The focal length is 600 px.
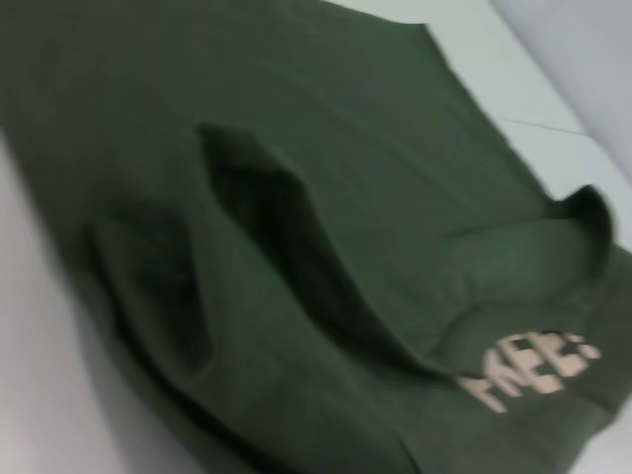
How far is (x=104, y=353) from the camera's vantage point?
23.4cm

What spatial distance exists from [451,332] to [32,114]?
0.264 meters

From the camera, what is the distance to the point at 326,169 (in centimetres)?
41.1

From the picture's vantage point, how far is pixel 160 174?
0.308 meters

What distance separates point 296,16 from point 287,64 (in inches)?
3.17

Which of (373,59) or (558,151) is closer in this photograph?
(373,59)

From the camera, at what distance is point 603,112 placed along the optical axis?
2.711ft

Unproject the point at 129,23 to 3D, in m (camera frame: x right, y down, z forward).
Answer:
(-0.109, -0.132, 0.369)

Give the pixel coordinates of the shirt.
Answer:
(297,197)

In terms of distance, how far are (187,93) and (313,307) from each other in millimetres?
151

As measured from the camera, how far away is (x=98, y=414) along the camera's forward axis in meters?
0.219

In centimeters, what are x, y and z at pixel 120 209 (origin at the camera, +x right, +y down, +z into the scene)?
(-8.8, -1.4, 28.2)

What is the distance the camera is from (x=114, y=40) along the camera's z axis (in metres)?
0.351

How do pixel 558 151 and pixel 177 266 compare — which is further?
pixel 558 151

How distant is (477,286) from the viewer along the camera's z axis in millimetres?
419

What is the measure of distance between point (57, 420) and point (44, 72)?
0.182 metres

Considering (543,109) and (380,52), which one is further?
(543,109)

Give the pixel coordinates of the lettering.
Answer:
[538, 368]

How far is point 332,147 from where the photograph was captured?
42.8 cm
